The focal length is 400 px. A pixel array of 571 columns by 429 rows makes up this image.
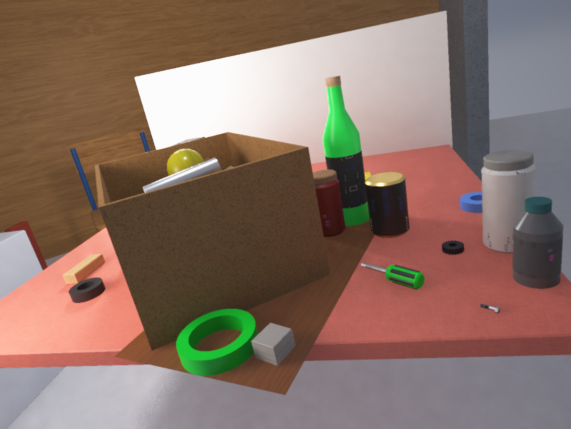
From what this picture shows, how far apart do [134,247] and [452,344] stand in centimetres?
41.8

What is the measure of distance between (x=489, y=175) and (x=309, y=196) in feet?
0.895

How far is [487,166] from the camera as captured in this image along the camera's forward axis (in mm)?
610

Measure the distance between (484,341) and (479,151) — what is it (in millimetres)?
2137

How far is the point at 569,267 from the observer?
1725mm

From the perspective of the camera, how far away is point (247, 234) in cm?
59.3

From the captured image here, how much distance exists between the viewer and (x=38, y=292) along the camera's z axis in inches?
32.88

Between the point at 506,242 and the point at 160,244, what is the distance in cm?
51.8

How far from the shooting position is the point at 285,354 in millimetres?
505

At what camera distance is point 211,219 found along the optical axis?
0.564m

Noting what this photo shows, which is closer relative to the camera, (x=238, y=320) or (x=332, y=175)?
(x=238, y=320)

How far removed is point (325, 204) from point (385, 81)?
685mm

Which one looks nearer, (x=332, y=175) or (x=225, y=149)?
(x=332, y=175)

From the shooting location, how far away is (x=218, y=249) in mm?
580

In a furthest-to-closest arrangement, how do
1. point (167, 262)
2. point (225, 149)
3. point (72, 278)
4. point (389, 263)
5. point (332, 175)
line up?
1. point (225, 149)
2. point (72, 278)
3. point (332, 175)
4. point (389, 263)
5. point (167, 262)

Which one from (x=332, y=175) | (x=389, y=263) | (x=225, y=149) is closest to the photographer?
(x=389, y=263)

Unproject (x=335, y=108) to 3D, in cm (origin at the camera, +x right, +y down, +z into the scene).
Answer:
(9.9, -20.8, 79.0)

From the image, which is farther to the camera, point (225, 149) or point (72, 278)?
point (225, 149)

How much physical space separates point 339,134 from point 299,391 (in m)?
0.946

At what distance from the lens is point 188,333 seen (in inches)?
21.79

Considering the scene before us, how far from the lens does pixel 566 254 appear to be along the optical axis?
181.5 centimetres

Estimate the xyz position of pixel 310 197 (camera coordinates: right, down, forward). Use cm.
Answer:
(3.8, -2.6, 62.5)

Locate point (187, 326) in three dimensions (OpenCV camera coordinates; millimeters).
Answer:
(-139, 158, 570)
